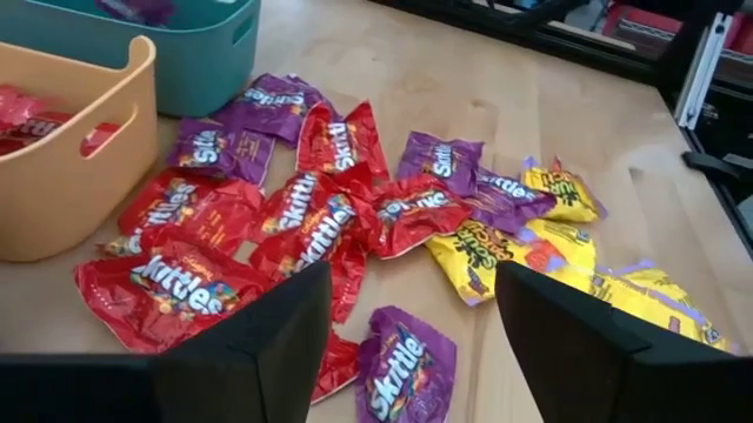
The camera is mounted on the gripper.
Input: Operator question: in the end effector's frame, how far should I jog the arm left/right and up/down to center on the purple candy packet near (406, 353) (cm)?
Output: right: 0.3 / down: 7.7
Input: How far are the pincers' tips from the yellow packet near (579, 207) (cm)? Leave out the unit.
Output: 24.7
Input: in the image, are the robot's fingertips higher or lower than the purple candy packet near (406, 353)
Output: higher
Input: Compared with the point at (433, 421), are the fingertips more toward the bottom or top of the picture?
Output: top
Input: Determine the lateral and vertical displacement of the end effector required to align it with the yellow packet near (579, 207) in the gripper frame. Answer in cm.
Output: right: 14.9 / down: 4.2
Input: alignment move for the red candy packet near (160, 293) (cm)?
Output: left: 12.2 / down: 4.8
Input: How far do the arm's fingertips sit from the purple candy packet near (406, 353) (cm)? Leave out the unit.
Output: 9.9
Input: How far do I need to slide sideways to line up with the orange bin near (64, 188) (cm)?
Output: left: 16.1
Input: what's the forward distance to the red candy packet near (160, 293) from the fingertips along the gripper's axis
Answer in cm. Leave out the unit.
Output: 7.1
